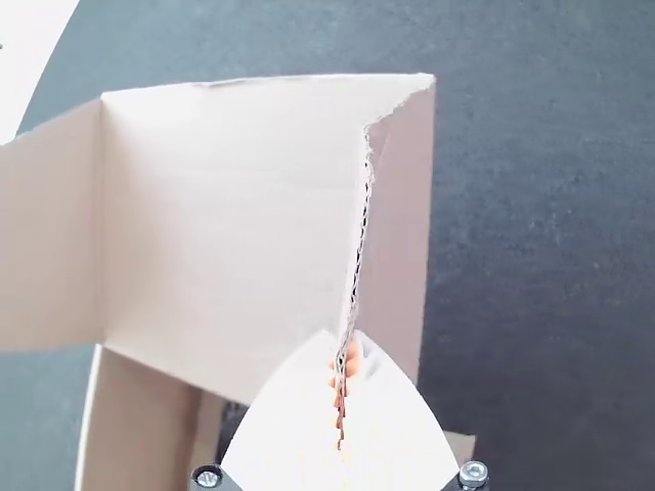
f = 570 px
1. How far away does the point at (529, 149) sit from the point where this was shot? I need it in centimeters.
28.0
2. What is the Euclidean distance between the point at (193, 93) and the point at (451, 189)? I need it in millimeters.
148
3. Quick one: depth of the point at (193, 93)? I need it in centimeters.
21.1
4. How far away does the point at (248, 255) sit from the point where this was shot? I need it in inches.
8.1
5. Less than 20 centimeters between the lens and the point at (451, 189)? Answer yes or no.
no
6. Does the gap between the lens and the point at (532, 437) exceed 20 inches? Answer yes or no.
no
